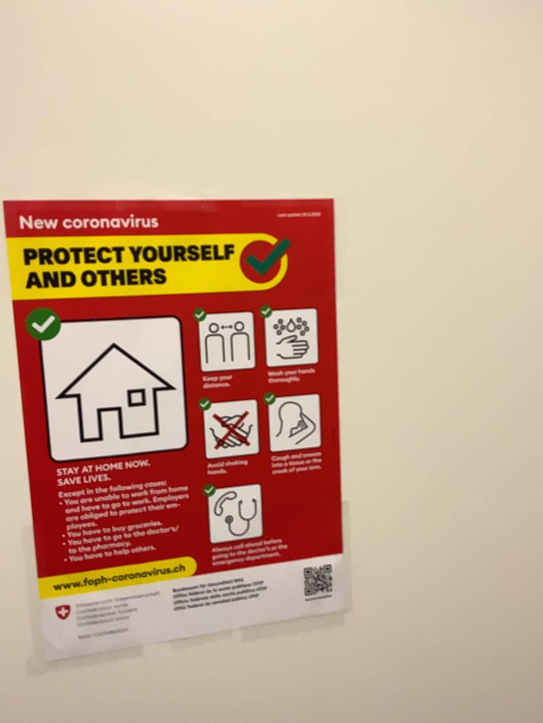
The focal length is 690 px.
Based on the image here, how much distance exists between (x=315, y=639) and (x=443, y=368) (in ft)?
1.03

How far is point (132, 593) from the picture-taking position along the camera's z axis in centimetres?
66

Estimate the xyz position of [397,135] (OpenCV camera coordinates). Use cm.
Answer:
(12, -22, 67)

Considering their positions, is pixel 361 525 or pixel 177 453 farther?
pixel 361 525

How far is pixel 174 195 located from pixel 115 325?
0.13 meters

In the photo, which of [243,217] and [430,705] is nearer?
[243,217]

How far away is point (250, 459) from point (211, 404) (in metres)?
0.07

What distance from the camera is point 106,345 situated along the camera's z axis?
63cm

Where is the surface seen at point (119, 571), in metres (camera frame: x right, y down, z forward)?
(-0.14, 0.20, 0.66)

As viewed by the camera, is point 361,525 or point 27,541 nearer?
point 27,541

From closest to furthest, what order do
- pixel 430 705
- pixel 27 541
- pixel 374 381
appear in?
1. pixel 27 541
2. pixel 374 381
3. pixel 430 705

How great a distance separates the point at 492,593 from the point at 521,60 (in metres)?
0.57

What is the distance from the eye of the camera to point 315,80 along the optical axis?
65cm

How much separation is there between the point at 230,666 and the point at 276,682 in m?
0.05

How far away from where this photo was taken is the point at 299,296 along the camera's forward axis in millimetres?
667

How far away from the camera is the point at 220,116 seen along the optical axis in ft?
2.06

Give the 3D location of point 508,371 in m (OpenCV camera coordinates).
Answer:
(0.25, 0.01, 0.73)

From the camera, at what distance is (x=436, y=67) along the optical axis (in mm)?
672

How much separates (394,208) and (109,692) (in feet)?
1.79

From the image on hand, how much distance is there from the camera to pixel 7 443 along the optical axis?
0.62 m

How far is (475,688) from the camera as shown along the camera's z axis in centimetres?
77

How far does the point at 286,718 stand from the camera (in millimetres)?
722

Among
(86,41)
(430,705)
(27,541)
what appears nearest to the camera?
(86,41)
